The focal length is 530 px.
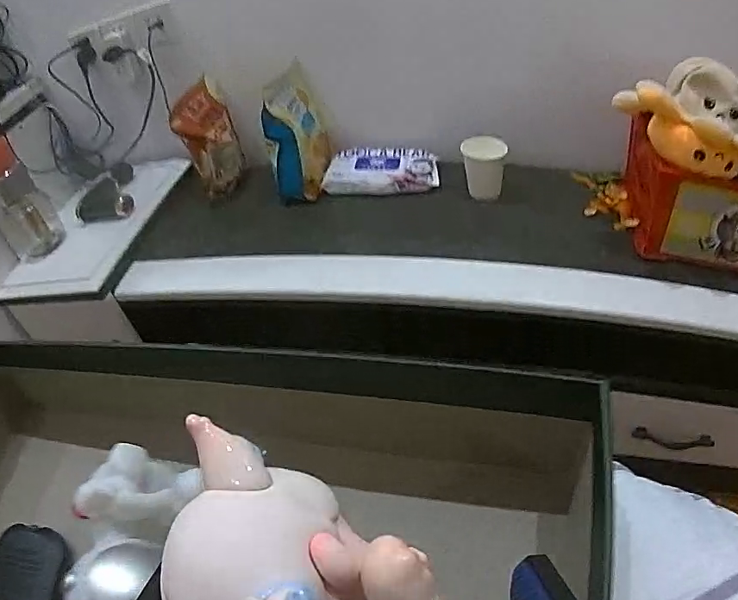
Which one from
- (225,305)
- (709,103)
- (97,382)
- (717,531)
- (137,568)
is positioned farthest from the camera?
(225,305)

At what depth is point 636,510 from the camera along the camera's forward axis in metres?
0.17

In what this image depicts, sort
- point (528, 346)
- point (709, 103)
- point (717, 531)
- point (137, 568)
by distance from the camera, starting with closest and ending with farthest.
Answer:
1. point (137, 568)
2. point (717, 531)
3. point (709, 103)
4. point (528, 346)

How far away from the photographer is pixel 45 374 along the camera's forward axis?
0.698 feet

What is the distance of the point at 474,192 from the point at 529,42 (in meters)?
0.28

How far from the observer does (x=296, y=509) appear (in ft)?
0.26

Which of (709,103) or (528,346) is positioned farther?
(528,346)

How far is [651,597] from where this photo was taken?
0.14 m

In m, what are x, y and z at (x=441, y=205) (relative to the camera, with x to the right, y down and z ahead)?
(0.118, -0.158, 0.862)

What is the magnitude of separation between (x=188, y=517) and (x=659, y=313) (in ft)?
2.33

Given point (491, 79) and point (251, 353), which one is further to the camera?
point (491, 79)

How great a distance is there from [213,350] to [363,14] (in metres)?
0.80

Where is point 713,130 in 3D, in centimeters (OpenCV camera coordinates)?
(41.9, -23.8, 54.1)

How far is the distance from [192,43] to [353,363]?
930mm

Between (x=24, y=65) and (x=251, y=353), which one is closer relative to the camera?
(x=251, y=353)

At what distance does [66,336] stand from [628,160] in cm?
107.2

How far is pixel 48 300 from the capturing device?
2.760 feet

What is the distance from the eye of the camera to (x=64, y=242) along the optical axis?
0.92m

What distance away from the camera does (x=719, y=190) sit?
0.61 meters

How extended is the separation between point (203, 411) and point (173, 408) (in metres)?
0.01

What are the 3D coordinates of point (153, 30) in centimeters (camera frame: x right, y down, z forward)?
(-38.8, -53.3, 85.8)

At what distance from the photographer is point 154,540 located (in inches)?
5.51

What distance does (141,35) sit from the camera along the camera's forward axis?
2.831 ft
